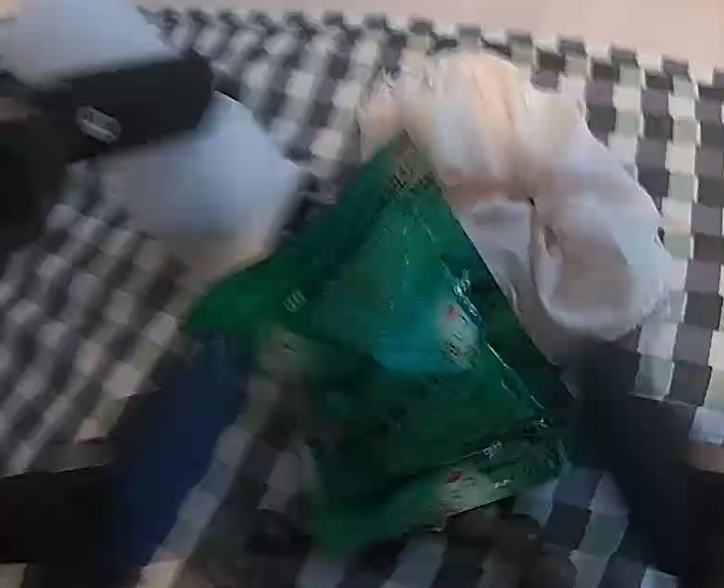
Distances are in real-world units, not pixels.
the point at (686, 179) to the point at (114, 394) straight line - 0.179 m.
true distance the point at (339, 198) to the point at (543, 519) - 0.087 m.
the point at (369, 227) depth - 0.123 m.
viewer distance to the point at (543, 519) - 0.124 m.
